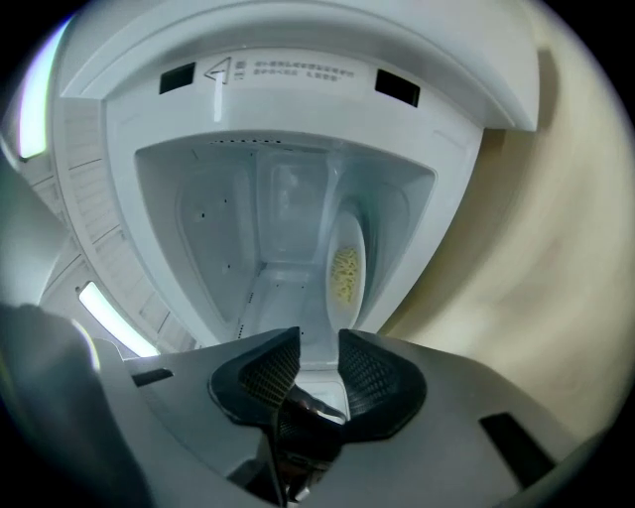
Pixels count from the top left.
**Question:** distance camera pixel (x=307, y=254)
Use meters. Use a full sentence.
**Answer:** The distance from the camera to pixel (x=307, y=254) is 0.422 meters.

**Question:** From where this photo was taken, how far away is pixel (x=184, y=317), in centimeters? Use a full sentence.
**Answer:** The range from the camera to pixel (x=184, y=317) is 14.4 centimeters.

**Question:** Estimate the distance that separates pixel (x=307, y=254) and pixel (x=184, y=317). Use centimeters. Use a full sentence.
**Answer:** A straight line from pixel (x=307, y=254) to pixel (x=184, y=317) would be 32.1 centimeters long.

